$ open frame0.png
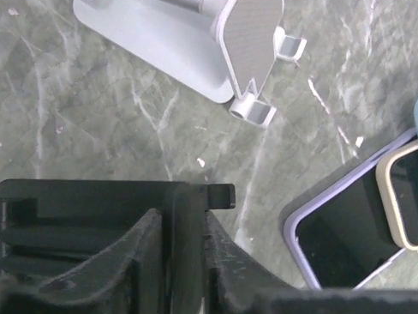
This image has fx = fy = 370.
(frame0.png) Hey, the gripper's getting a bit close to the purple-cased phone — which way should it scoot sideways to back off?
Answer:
left
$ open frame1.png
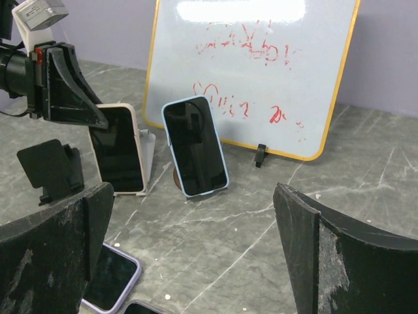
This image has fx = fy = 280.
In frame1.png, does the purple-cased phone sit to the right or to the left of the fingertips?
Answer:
left
